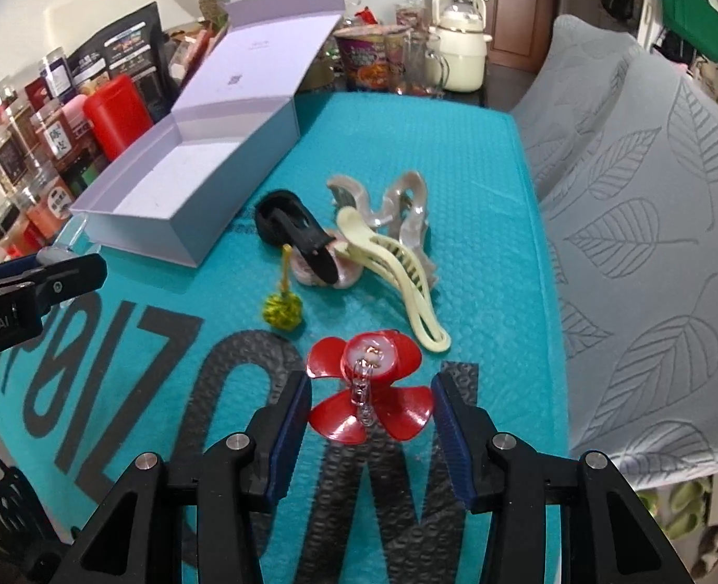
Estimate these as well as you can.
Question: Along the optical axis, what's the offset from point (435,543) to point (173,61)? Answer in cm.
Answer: 28.9

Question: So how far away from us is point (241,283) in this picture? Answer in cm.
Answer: 24.5

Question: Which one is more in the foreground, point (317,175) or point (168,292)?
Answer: point (168,292)

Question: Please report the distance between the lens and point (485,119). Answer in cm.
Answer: 34.9

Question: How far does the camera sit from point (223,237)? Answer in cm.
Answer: 27.8

